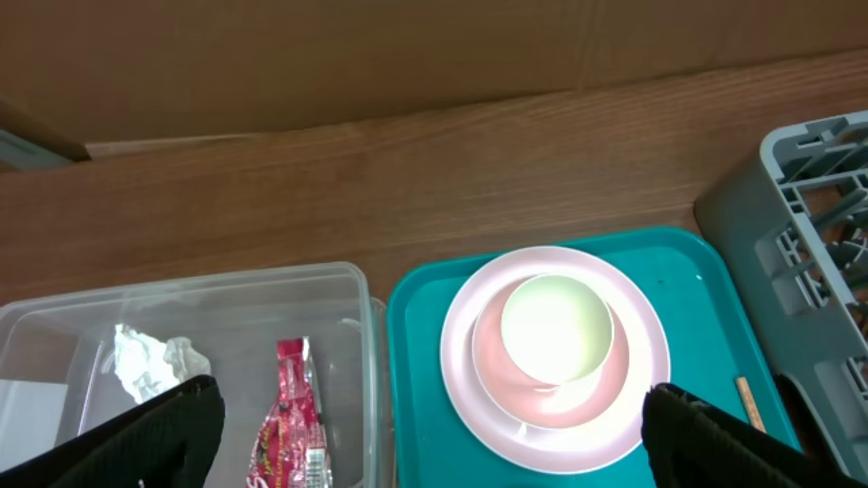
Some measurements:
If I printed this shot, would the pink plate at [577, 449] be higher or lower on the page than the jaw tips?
The pink plate at [577, 449] is lower in the shot.
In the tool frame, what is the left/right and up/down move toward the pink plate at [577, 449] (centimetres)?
Move 10.9 cm right and 21.8 cm down.
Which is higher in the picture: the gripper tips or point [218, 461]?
In the picture, the gripper tips appear higher than point [218, 461].
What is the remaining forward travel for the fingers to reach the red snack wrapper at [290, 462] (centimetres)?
Estimated 17.3 cm.
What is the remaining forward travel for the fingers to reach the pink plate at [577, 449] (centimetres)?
Estimated 16.3 cm.
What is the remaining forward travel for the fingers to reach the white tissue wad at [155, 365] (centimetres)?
Estimated 22.0 cm.
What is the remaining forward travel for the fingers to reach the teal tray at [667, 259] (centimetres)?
Estimated 28.7 cm.
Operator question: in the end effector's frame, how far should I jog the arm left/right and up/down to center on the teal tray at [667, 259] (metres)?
The gripper should go 0.214 m right and 0.117 m down.
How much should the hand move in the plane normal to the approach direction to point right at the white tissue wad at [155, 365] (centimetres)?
Shift 24.1 cm left and 18.6 cm down.
